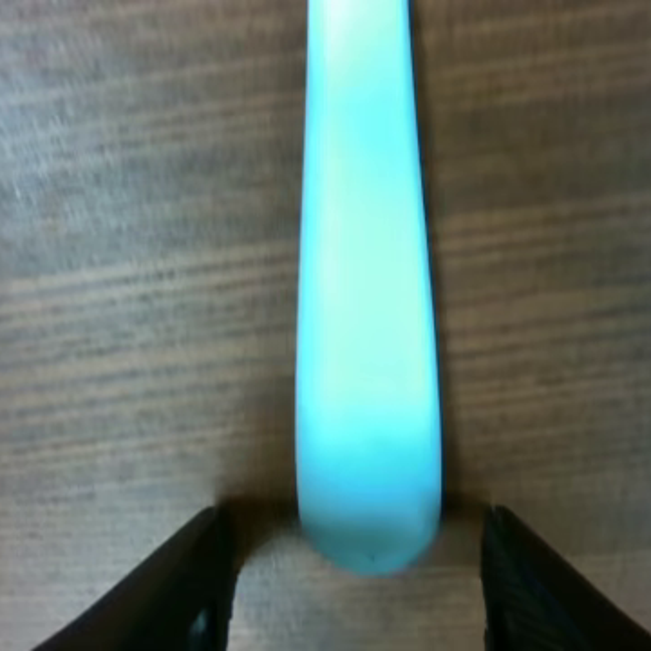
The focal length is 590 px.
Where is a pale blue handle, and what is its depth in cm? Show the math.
Location: (366, 346)
Edges: (299, 286), (429, 286)
Size in the image = 429 - 299 = 130 px
Physical size: about 1.9 cm
Distance = focal length * physical size / size in the image = 590 * 1.9 / 130 = 8.6 cm
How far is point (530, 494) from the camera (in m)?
0.10
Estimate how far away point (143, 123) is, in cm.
8.5
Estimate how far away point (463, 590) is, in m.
0.10
